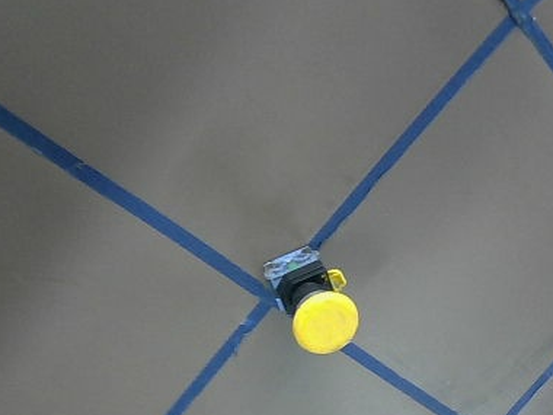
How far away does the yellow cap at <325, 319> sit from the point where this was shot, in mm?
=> Estimated at 378 mm.
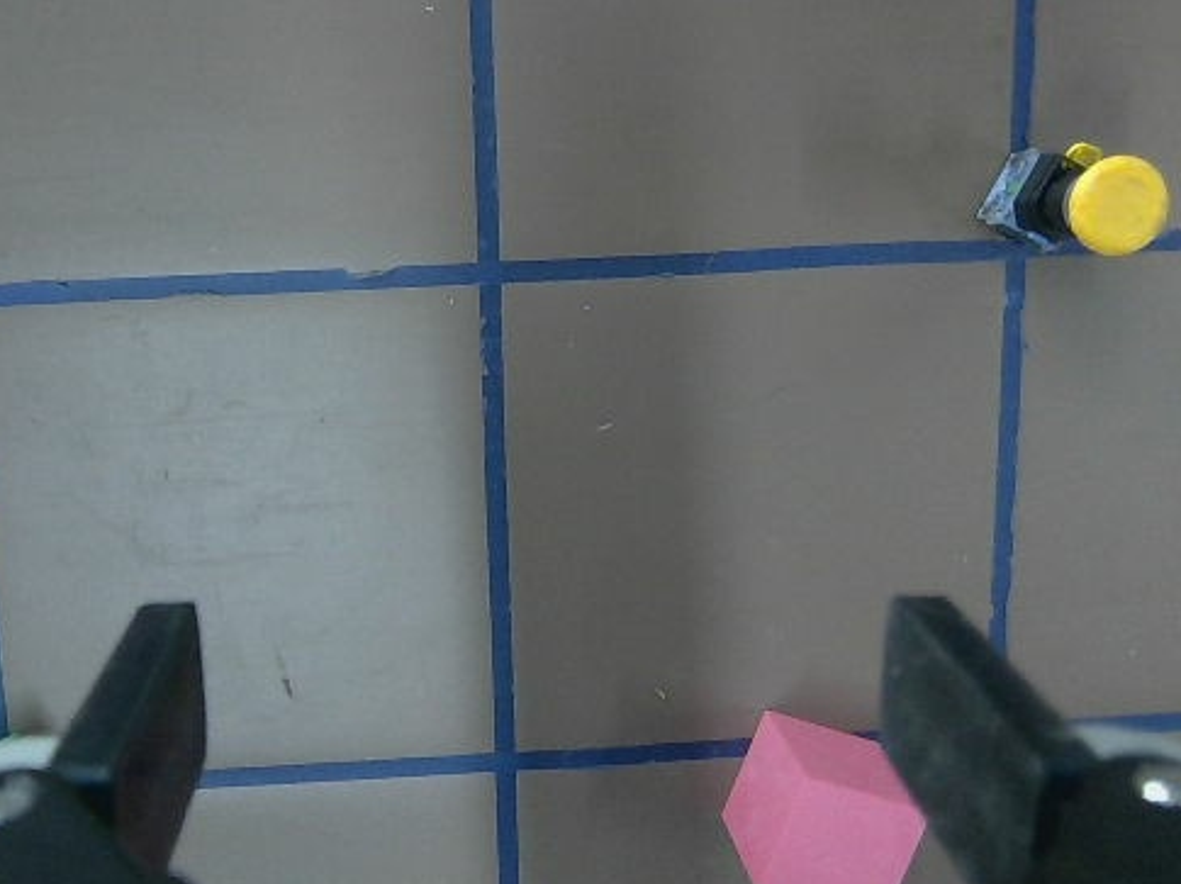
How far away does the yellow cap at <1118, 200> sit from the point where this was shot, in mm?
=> Estimated at 434 mm.
